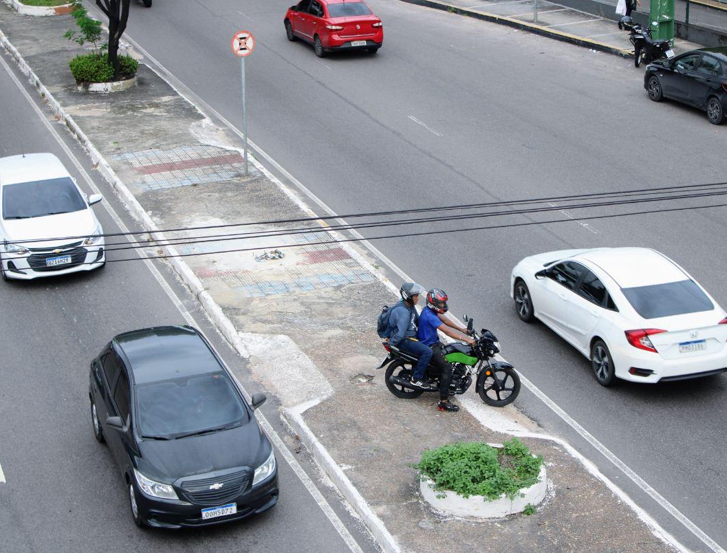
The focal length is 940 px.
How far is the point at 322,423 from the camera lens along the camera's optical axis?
11.9m

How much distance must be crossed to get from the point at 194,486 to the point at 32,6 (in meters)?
30.4

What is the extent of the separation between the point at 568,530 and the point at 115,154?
50.5 feet

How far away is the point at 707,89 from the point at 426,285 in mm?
11294

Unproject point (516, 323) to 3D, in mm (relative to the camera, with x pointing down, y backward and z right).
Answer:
(739, -14786, 2393)

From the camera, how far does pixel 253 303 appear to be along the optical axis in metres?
15.2

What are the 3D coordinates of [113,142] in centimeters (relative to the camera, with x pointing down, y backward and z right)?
(-321, -2256, -598)

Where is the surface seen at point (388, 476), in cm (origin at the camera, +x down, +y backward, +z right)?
(228, -1071, 28)

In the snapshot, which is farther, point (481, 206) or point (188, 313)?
point (481, 206)

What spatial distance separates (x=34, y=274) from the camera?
52.4ft

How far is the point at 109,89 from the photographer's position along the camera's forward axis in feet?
86.9

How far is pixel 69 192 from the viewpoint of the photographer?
1726 cm

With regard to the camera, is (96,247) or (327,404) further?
(96,247)

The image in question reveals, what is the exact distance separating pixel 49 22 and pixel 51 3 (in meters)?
2.38

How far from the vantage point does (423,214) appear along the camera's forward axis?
18578 mm

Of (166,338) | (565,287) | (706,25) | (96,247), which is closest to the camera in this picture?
(166,338)

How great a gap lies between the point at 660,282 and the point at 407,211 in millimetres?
5061

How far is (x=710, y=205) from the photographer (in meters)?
18.5

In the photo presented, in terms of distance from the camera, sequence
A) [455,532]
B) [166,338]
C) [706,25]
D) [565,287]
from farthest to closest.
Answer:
1. [706,25]
2. [565,287]
3. [166,338]
4. [455,532]

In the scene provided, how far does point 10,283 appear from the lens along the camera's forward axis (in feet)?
53.2

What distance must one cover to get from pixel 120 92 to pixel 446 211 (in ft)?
40.0

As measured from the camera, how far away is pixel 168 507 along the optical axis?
30.9 ft

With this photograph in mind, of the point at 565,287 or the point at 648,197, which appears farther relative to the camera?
the point at 648,197
